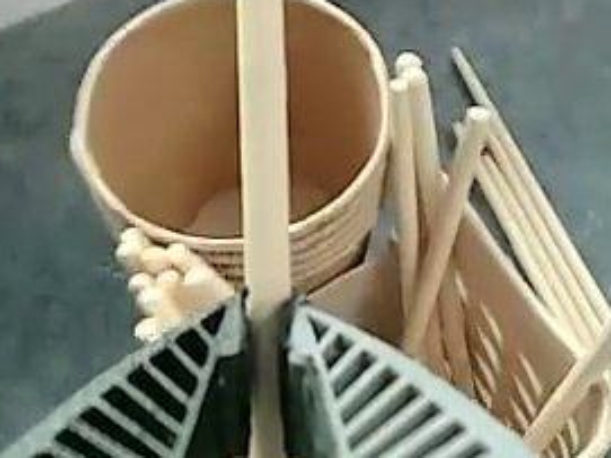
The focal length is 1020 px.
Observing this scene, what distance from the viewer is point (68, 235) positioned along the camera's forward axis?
1.505 feet

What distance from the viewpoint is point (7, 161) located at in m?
0.489

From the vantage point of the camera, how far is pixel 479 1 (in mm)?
525

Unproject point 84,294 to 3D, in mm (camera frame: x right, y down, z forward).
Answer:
(-95, 28, 440)

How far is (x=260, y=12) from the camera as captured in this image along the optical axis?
146 mm

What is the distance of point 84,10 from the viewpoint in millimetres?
546

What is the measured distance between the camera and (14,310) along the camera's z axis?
1.437ft

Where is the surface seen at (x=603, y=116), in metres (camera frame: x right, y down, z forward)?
(0.139, -0.053, 0.473)

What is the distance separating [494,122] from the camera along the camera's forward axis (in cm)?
46.9

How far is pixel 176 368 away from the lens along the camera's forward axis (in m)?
0.123

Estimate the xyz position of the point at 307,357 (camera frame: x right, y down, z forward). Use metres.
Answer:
(0.000, 0.016, 0.125)

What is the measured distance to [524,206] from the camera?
1.456ft
